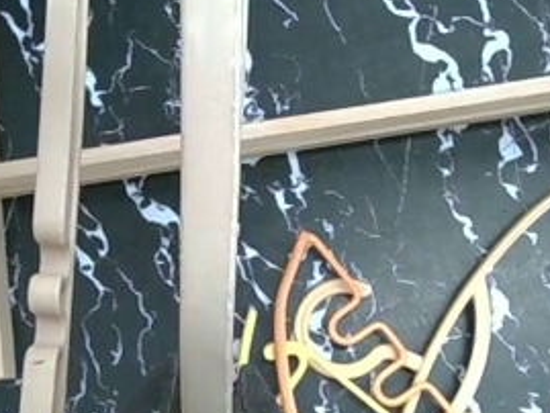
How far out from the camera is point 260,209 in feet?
1.85

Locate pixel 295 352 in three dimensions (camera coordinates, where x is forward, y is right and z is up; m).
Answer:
(0.531, 0.013, -0.098)

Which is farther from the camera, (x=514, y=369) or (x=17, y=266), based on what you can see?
(x=17, y=266)

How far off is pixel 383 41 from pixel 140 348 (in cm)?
27.6

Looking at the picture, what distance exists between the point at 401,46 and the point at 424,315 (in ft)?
0.63

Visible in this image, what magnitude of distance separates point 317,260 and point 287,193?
52mm

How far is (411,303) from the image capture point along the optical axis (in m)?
0.54

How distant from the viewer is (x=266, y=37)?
1.935 ft

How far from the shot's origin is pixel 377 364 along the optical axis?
52.9 centimetres

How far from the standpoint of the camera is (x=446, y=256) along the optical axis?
549mm

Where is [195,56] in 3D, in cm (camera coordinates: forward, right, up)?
(9.7, -1.0, 1.8)

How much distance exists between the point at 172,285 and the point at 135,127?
0.388 feet

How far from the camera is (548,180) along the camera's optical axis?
556 millimetres

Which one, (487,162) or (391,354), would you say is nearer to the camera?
(391,354)

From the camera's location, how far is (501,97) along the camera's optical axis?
21.64 inches

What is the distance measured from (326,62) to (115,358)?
0.842 ft

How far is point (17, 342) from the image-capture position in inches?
21.80

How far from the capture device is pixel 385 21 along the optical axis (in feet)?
1.93

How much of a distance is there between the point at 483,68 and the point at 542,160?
76mm

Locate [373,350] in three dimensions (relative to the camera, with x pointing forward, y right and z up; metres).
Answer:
(0.534, 0.065, -0.096)
